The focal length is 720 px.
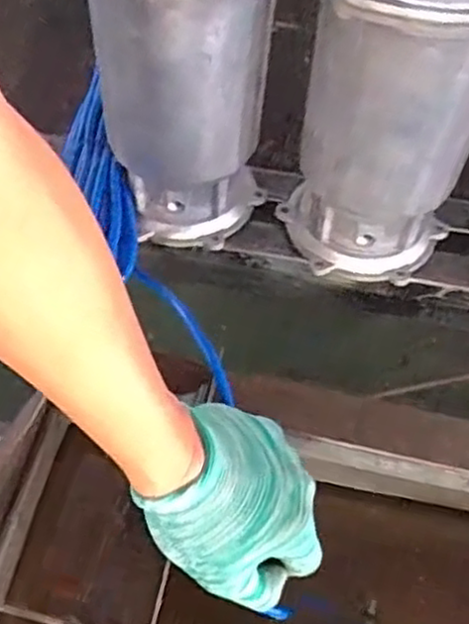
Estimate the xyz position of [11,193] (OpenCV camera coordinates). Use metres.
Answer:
(-0.085, -0.045, 0.272)

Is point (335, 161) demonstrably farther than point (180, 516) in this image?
Yes

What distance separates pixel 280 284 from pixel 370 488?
19.2 cm

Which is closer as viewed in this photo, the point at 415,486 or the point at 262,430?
the point at 262,430

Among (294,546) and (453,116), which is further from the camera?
(453,116)

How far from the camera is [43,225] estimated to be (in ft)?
0.941

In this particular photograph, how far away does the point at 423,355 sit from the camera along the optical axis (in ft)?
2.337

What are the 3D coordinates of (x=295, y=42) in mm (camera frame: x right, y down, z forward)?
(66, -292, 805)

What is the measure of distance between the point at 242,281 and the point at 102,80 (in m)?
0.216

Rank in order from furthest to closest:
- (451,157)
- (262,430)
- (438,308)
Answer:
(438,308) > (451,157) > (262,430)

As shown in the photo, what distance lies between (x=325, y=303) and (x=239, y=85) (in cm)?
24.3

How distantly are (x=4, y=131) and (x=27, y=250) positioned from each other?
0.046 metres

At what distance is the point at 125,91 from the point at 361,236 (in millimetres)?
212

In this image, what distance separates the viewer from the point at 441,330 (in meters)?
0.669

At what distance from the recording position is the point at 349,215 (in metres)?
0.566

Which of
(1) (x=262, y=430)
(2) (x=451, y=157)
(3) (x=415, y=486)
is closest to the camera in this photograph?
(1) (x=262, y=430)

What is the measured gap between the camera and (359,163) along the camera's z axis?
20.36 inches

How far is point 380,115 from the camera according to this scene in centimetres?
47.2

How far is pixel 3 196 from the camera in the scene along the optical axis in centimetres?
27.0

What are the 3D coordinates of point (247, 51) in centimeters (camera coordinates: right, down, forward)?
(0.7, -16.1, 45.7)

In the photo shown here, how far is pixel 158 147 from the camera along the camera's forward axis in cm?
53.5

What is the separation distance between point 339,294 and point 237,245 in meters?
0.100

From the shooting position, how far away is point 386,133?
18.93 inches
